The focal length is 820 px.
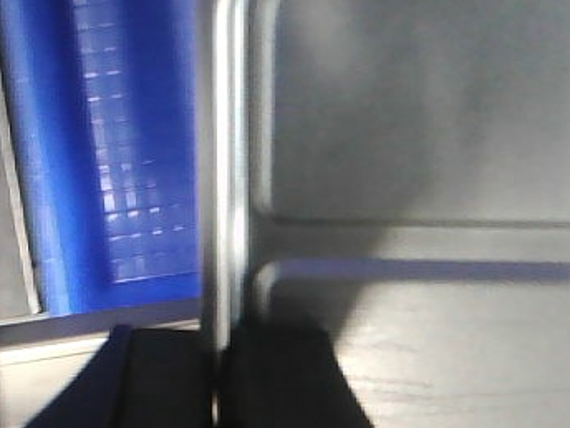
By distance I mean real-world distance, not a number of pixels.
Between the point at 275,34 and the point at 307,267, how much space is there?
0.033 meters

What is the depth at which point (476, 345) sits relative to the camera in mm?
124

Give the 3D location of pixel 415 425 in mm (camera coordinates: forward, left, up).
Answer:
(129, -20, -32)

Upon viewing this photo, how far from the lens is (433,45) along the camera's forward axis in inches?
4.43

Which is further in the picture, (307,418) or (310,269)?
(310,269)

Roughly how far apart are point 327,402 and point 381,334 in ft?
0.099

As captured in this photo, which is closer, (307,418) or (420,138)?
(307,418)

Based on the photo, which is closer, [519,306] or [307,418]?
[307,418]

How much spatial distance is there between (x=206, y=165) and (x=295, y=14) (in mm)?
24

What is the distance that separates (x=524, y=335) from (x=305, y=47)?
5.3 cm

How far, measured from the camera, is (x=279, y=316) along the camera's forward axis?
11.9 cm

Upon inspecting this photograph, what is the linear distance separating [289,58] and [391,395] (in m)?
0.053

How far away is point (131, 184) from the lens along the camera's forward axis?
64.3 centimetres

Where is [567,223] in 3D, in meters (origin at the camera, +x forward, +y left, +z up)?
(0.122, -0.040, -0.001)

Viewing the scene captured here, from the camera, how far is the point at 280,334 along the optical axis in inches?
4.31

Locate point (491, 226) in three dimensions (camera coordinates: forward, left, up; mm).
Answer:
(122, -30, -2)

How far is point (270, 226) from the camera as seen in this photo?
0.118 meters

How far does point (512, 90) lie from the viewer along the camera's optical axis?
0.378ft

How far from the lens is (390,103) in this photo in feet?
0.376

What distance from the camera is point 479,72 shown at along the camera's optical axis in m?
0.114

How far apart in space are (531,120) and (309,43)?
0.033 m
